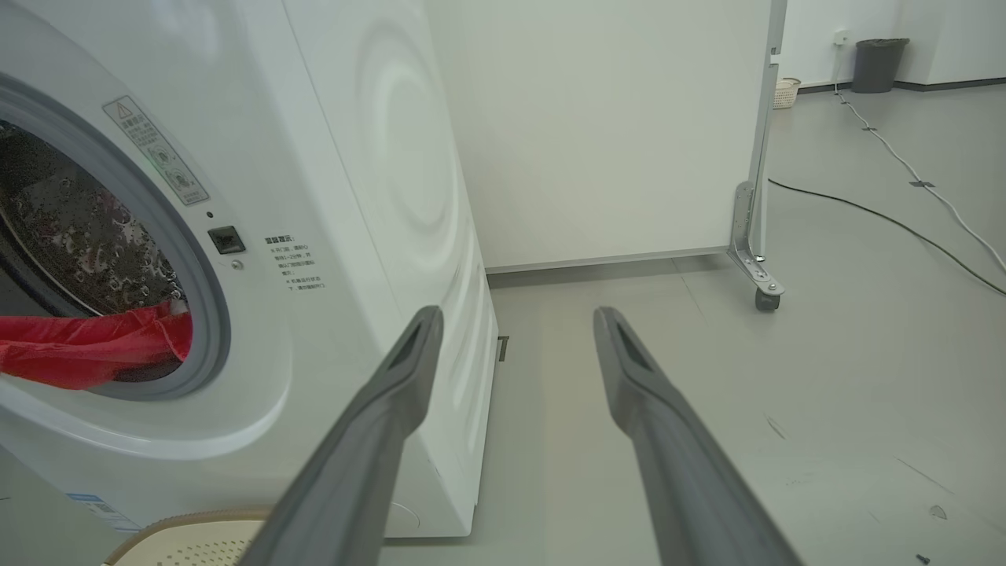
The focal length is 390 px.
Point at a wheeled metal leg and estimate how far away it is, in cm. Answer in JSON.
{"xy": [770, 289], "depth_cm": 80.3}
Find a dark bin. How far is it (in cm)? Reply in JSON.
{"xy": [878, 52], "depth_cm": 227.8}
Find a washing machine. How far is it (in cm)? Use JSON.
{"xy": [225, 128], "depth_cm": 23.5}
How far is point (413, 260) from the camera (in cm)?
41.8
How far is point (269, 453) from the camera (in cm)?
42.5
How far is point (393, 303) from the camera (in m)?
0.358
